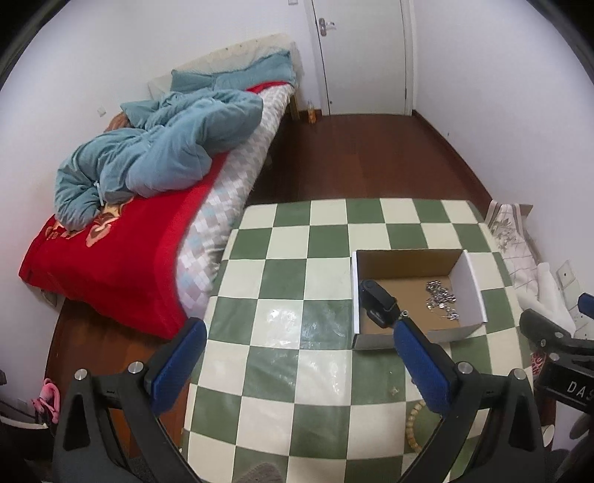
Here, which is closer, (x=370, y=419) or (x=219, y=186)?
(x=370, y=419)

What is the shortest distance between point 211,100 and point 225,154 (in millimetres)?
213

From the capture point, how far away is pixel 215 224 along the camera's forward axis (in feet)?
1.673

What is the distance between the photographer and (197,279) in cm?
42.1

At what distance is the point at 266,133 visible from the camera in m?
0.857

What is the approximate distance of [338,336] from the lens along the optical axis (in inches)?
12.40

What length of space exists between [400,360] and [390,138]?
1803mm

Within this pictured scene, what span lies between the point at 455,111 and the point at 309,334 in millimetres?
1733

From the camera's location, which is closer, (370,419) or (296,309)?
(370,419)

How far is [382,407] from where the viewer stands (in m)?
0.238

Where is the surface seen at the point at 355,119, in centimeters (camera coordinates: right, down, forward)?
(55.0, -128.5, 189.2)

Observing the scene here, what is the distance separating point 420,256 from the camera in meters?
0.309

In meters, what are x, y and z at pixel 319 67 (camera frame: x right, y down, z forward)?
(0.187, -1.729, 1.606)

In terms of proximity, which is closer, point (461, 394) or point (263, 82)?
point (461, 394)

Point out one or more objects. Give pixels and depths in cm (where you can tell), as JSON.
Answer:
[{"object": "black watch band", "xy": [377, 301]}, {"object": "bed", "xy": [130, 207], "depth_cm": 56.4}, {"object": "wooden bead bracelet", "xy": [410, 424]}, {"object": "open cardboard box", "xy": [408, 256], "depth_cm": 31.0}]

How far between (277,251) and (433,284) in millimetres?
289

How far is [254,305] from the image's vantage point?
0.367 metres

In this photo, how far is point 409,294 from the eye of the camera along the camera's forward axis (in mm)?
332
